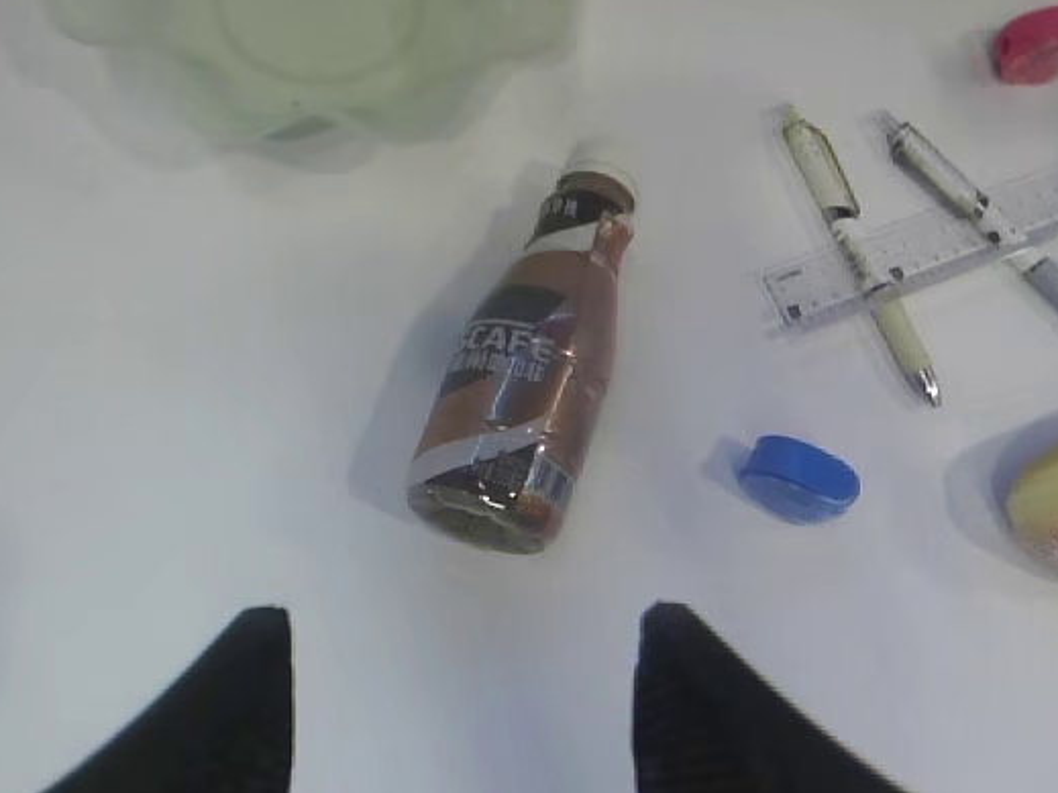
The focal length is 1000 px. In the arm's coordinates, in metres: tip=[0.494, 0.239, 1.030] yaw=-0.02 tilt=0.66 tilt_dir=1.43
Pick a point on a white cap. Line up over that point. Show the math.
White cap: at (598, 155)
Spot straight below the gripper: (384, 699)
Error right in the image ≈ 0.077 m
Error up in the image ≈ 0.209 m
Image right, in the arm's axes = (cos(yaw), sin(yaw)) = (cos(-0.02), sin(-0.02)) = (1.000, -0.020)
Image up, in the arm's axes = (-sin(yaw), cos(yaw)) = (0.020, 1.000)
Move = error right · image right + error up · image up = 0.077 · (1.000, -0.020) + 0.209 · (0.020, 1.000) = (0.081, 0.207) m
Goal = tip + move = (0.494, 0.239) + (0.081, 0.207) = (0.575, 0.446) m
Length of the move = √(0.081² + 0.207²) = 0.222 m
Lined up already (within 0.02 m)? 0.222 ≥ 0.02, so no
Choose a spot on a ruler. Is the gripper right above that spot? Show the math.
Ruler: at (932, 247)
Spot straight below the gripper: (384, 699)
Error right in the image ≈ 0.228 m
Error up in the image ≈ 0.191 m
Image right, in the arm's axes = (cos(yaw), sin(yaw)) = (cos(-0.02), sin(-0.02)) = (1.000, -0.020)
Image up, in the arm's axes = (-sin(yaw), cos(yaw)) = (0.020, 1.000)
Move = error right · image right + error up · image up = 0.228 · (1.000, -0.020) + 0.191 · (0.020, 1.000) = (0.232, 0.186) m
Goal = tip + move = (0.494, 0.239) + (0.232, 0.186) = (0.726, 0.425) m
Length of the move = √(0.232² + 0.186²) = 0.297 m
Lined up (within 0.02 m)? 0.297 ≥ 0.02, so no
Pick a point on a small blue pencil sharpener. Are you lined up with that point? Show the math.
Small blue pencil sharpener: at (806, 486)
Spot straight below the gripper: (384, 699)
Error right in the image ≈ 0.150 m
Error up in the image ≈ 0.077 m
Image right, in the arm's axes = (cos(yaw), sin(yaw)) = (cos(-0.02), sin(-0.02)) = (1.000, -0.020)
Image up, in the arm's axes = (-sin(yaw), cos(yaw)) = (0.020, 1.000)
Move = error right · image right + error up · image up = 0.150 · (1.000, -0.020) + 0.077 · (0.020, 1.000) = (0.152, 0.074) m
Goal = tip + move = (0.494, 0.239) + (0.152, 0.074) = (0.646, 0.313) m
Length of the move = √(0.152² + 0.074²) = 0.169 m
Lined up (within 0.02 m)? 0.169 ≥ 0.02, so no
